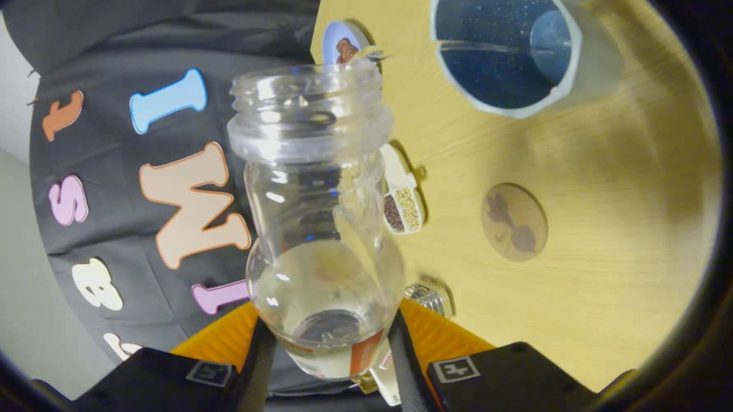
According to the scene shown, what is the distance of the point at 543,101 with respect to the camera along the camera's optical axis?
7.6 centimetres

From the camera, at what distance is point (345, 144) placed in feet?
0.22

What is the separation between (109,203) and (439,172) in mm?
926

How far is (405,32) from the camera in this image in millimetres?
257

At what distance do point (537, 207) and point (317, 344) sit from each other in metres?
0.21

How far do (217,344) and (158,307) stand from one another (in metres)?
0.87

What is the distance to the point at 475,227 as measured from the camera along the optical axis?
289mm

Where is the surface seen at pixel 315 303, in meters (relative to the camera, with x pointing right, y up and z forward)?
(-0.017, -0.039, 0.088)

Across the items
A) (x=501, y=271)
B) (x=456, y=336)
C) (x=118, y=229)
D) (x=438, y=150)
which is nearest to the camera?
(x=456, y=336)

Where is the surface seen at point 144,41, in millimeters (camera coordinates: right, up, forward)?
(-767, 667, 519)

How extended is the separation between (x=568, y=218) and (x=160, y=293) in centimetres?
96.7

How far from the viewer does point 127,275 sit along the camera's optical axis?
0.59m

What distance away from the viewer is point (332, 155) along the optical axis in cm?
6.7

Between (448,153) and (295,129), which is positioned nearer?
(295,129)

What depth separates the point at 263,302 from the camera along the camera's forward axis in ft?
0.30

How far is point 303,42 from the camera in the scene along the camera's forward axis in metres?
0.69

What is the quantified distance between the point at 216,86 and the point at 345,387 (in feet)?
3.81

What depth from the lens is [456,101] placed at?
247 millimetres

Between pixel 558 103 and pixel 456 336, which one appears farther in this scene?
pixel 456 336

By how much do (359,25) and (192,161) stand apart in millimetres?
592

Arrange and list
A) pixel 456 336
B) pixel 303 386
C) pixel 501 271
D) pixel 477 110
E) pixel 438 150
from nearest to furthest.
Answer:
pixel 456 336 < pixel 477 110 < pixel 501 271 < pixel 438 150 < pixel 303 386

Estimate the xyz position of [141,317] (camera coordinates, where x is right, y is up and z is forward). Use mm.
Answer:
(-750, -465, 605)
